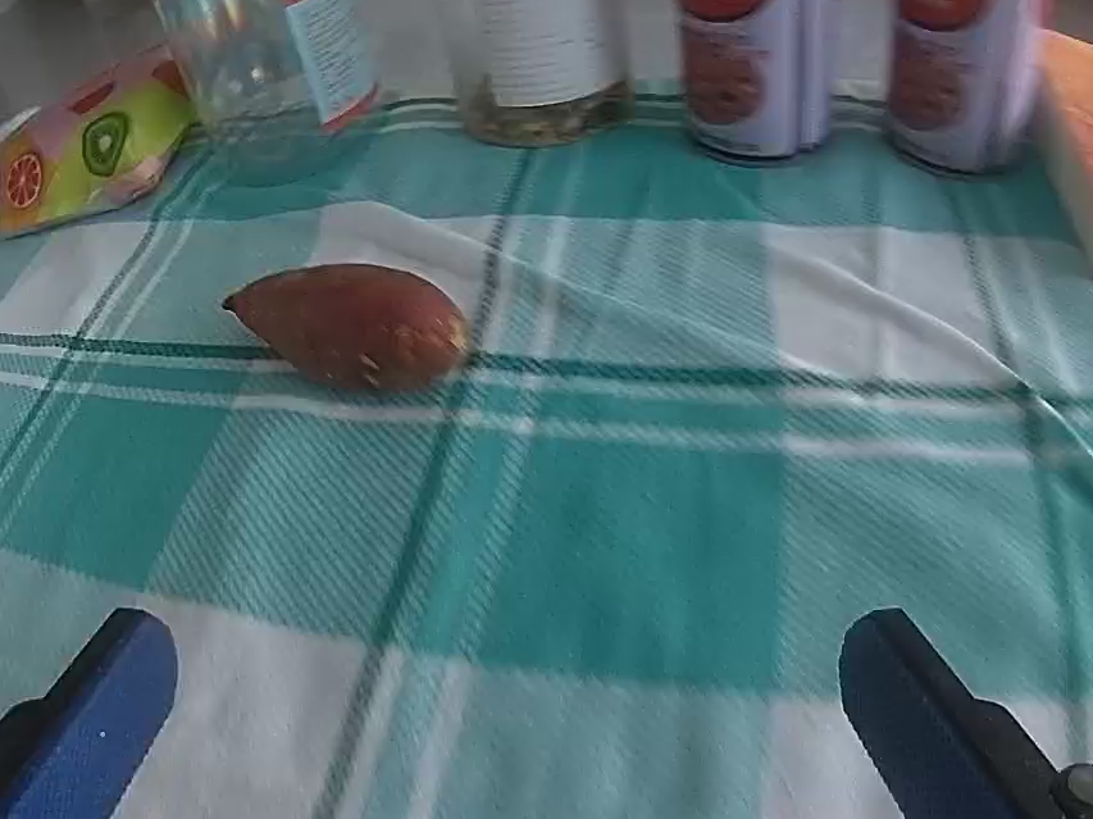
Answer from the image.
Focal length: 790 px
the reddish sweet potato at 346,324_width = 3.8 cm
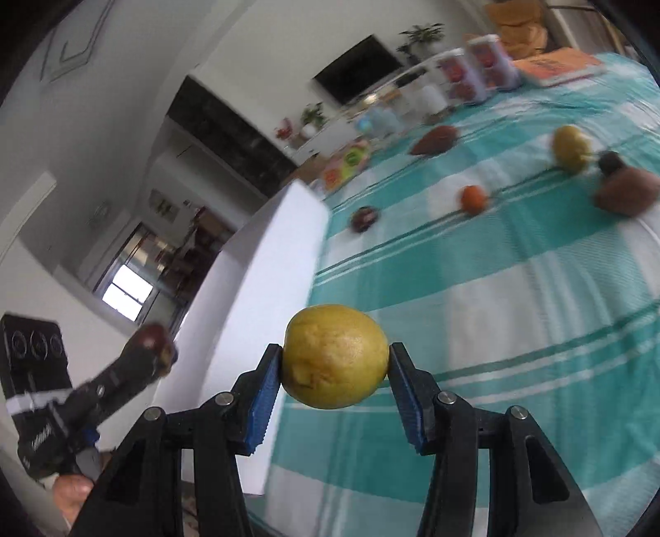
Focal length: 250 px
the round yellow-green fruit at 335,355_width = 4.7 cm
